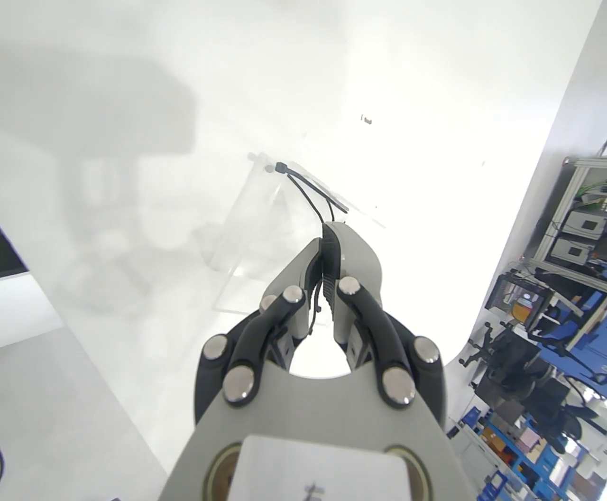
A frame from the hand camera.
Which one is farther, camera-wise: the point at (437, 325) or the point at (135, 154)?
The point at (437, 325).
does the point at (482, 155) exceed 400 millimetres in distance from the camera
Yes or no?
No.
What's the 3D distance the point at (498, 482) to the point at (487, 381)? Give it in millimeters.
1963 millimetres.
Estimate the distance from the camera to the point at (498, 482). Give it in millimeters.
3282 millimetres.
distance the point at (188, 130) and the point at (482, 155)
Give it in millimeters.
319 millimetres.
